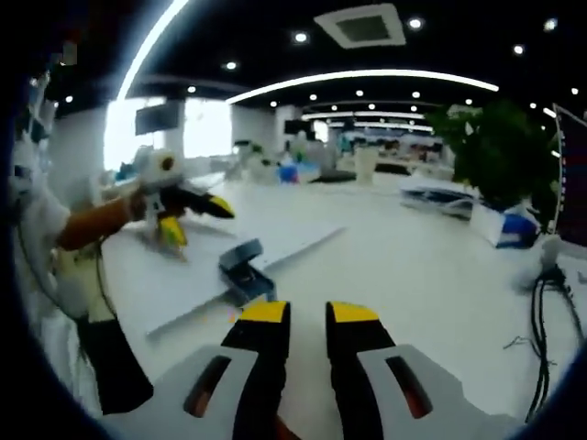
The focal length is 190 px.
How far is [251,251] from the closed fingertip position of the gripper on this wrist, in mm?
58

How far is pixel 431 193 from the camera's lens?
0.44m

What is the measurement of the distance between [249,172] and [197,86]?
14.435ft

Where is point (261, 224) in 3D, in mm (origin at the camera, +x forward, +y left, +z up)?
(326, 73, -18)

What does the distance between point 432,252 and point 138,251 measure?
418mm

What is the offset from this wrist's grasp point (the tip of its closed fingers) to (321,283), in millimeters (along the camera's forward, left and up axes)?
(49, -4, -11)

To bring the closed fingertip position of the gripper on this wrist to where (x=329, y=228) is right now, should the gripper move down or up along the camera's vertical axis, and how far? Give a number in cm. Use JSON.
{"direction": "up", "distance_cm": 3.2}

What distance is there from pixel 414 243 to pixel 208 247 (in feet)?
0.94

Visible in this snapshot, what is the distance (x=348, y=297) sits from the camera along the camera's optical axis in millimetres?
156

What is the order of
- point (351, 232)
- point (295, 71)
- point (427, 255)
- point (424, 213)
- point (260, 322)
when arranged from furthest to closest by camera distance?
point (295, 71) > point (424, 213) > point (351, 232) > point (427, 255) > point (260, 322)

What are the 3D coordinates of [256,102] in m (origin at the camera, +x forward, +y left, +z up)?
(5.306, 1.527, 3.515)

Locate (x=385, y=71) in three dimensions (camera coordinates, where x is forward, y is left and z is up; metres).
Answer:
(2.889, -1.620, 2.861)

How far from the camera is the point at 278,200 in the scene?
1.569 feet

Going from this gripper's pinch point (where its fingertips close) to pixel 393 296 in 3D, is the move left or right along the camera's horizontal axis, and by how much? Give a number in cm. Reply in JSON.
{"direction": "right", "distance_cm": 6.8}

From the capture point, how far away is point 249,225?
0.32 m

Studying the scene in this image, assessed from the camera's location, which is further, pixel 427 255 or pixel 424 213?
pixel 424 213

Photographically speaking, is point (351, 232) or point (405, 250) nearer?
point (405, 250)

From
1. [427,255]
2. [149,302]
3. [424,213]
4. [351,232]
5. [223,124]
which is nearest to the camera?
[149,302]

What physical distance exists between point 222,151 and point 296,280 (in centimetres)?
536.5

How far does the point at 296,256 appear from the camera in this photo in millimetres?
225

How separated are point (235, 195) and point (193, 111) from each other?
4.86 meters

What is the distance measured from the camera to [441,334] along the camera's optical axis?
99 millimetres

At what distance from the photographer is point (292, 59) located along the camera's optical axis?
2.98 m

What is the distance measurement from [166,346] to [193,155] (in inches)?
196.18

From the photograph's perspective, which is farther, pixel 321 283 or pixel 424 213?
pixel 424 213

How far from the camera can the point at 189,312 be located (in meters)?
0.13

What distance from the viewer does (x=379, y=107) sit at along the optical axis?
5.10 meters
